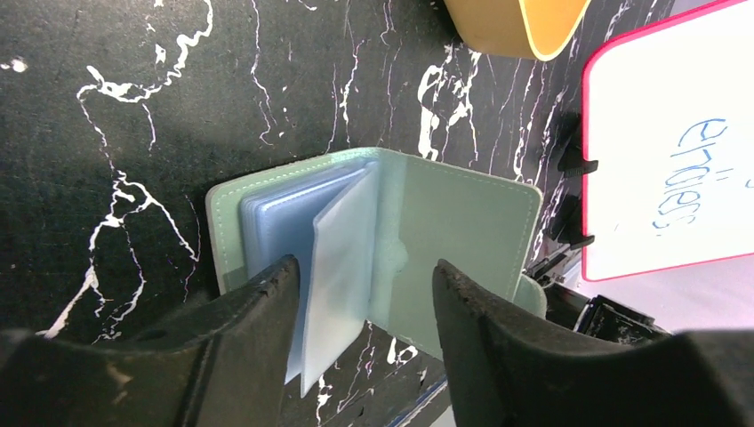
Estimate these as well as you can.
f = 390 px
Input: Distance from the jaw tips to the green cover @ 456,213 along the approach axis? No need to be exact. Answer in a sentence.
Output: Looking down the gripper's axis, the fingertips are behind the green cover @ 456,213 by 2 centimeters.
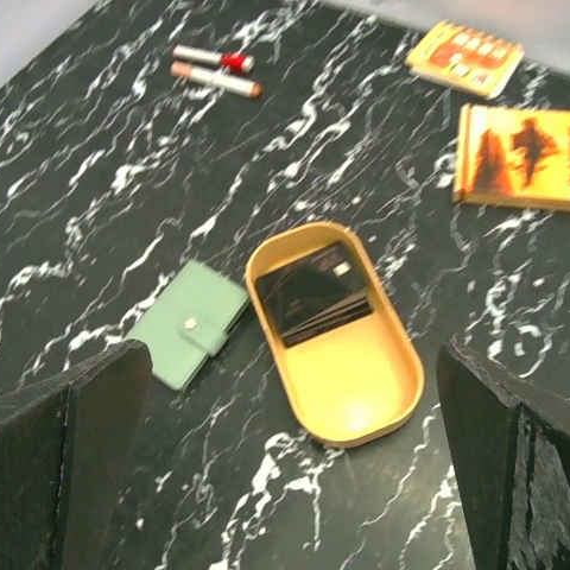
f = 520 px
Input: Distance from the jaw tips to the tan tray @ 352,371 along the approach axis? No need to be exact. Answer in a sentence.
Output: Looking down the gripper's axis, the fingertips are behind the tan tray @ 352,371 by 14 centimeters.
